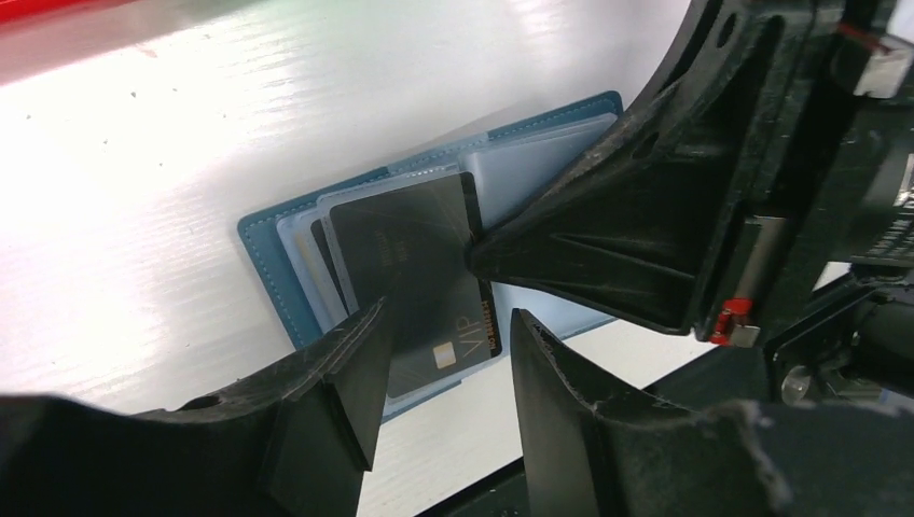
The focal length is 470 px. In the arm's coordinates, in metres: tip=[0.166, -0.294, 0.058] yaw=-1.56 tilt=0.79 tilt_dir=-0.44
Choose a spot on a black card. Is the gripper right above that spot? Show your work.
Black card: at (407, 231)
Going straight down, the gripper lands at: (415, 290)
Offset right in the image: about -0.003 m
Offset up in the image: about 0.023 m
Image right, in the arm's axes = (cos(yaw), sin(yaw)) = (cos(-1.56), sin(-1.56)) = (0.011, -1.000)
Image up, in the arm's axes = (-sin(yaw), cos(yaw)) = (1.000, 0.011)
Move = offset right * image right + offset up * image up = -0.003 * (0.011, -1.000) + 0.023 * (1.000, 0.011) = (0.023, 0.003) m
Goal = tip + move = (0.166, -0.294) + (0.023, 0.003) = (0.189, -0.291) m
Distance to move = sqrt(0.023^2 + 0.003^2) = 0.023 m
Lined up (within 0.02 m)? 0.023 >= 0.02, so no
